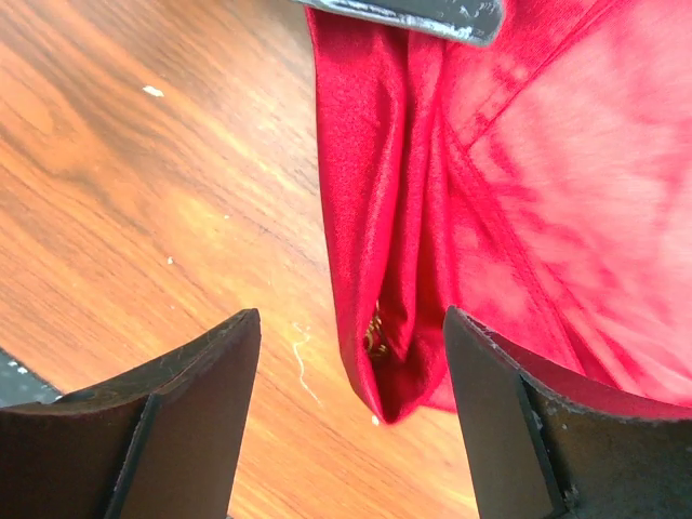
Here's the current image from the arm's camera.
[request] Estimate the real-world distance between the gold fork near (376, 337) and the spot at (241, 377). Give it in millimeters. Format: JSON
[reply] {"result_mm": 104}
[request] Looking at this photo, is the gold fork near (376, 337) or the spot at (241, 377) farther from where the picture was taken? Format: JSON
[reply] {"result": "gold fork near (376, 337)"}
[request] Tell me which of the spot at (5, 174) and the spot at (418, 108) sits nearer to the lens. Format: JSON
[reply] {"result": "spot at (418, 108)"}
[request] Depth estimate for the spot at (436, 454), please. Give it in millimeters. Format: JSON
[reply] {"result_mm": 257}
[request] Camera distance of the spot at (76, 225) in millimeters? Format: JSON
[reply] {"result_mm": 239}
[request] what depth is the spot at (243, 380) at
Give it in millimeters. Format: JSON
[reply] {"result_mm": 127}
